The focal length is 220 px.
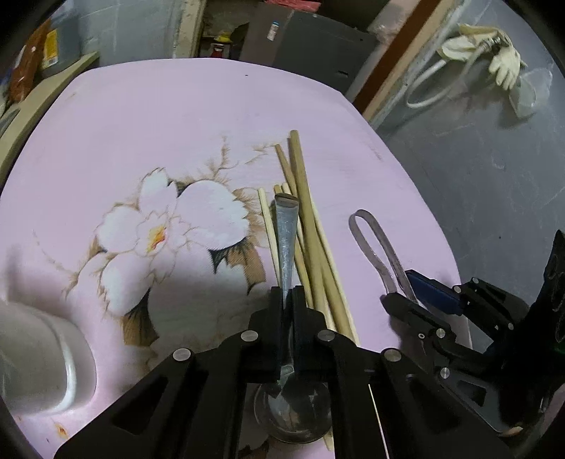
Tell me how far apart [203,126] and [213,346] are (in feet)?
0.55

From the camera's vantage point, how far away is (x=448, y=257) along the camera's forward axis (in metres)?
0.20

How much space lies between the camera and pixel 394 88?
0.58 metres

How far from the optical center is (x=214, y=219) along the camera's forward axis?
0.13m

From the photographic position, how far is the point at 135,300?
9.2 cm

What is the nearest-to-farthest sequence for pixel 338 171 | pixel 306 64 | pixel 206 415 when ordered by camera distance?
pixel 206 415
pixel 338 171
pixel 306 64

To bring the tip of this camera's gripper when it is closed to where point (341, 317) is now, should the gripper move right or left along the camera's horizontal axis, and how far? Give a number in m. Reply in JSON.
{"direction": "right", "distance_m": 0.036}

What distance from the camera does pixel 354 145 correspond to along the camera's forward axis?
0.729 feet

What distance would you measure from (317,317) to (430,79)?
0.91 m

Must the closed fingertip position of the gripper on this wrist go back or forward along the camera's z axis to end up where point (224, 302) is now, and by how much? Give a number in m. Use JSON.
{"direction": "back", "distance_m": 0.022}

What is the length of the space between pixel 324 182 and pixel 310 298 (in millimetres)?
99

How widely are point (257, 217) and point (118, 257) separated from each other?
0.302 ft

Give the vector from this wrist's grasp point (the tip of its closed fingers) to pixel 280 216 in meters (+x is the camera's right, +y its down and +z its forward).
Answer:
(-0.002, -0.049, 0.011)

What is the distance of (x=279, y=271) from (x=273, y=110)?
0.17 meters

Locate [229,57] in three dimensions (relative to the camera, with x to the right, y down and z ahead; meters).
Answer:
(-0.369, -1.231, 1.057)

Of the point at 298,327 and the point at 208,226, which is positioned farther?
the point at 208,226

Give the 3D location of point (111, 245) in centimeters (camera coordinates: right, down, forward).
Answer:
(-10.2, 0.4, 9.8)

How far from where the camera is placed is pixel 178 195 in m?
0.12

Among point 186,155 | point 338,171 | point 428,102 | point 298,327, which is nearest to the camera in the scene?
point 298,327

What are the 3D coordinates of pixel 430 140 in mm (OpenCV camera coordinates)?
(553, -369, 618)

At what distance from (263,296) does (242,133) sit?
0.446ft

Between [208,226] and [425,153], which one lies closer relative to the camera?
[208,226]

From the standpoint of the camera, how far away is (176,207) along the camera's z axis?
0.398 ft

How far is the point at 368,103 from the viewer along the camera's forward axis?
0.71 m

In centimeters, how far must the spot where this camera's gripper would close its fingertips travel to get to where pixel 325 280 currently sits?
2.8

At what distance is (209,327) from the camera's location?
0.10m

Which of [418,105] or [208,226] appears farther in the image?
[418,105]
